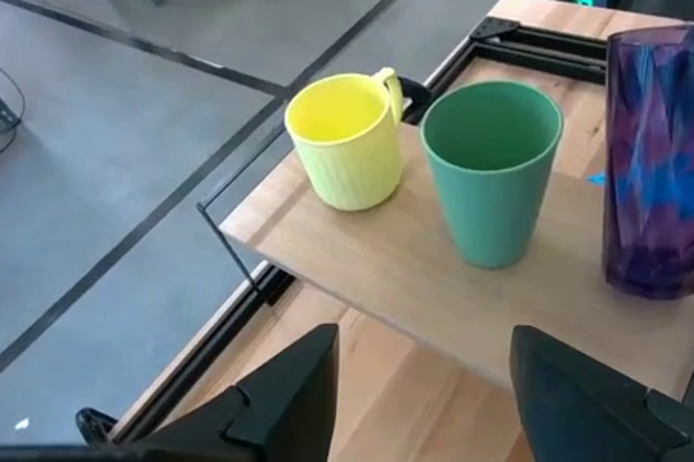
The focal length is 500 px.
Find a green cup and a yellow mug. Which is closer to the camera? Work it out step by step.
Green cup: pixel (493, 123), depth ≈ 34.5 cm
Yellow mug: pixel (346, 111), depth ≈ 43.3 cm
Compare the depths: 34.5 < 43.3
Closer to the camera: green cup
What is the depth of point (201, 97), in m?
2.456
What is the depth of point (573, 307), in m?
0.361
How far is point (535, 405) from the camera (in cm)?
9.3
